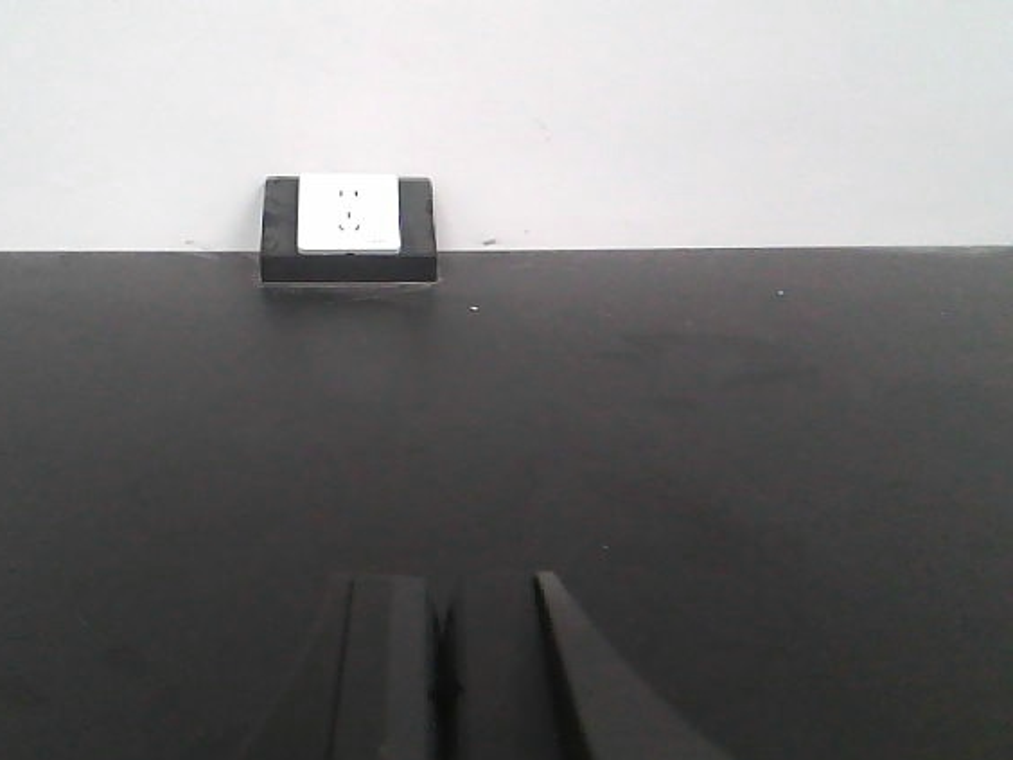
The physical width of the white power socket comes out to 8.4 centimeters.
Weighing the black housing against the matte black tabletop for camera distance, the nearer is the matte black tabletop.
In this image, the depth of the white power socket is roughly 74.8 centimeters.
